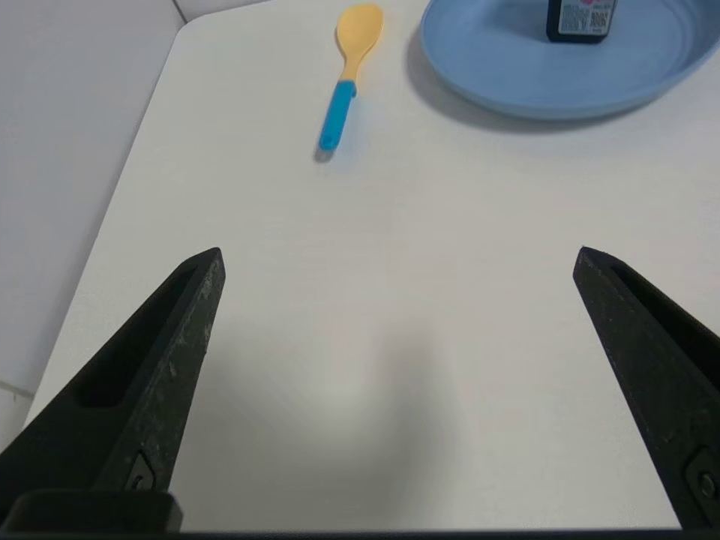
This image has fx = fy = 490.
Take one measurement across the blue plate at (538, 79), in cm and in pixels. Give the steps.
Real size ≈ 16.3 cm
Edges: (428, 60), (706, 60)
Size in the image = 706 − 428 = 278 px
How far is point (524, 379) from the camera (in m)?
0.228
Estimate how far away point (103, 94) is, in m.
0.378
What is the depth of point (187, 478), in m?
0.241
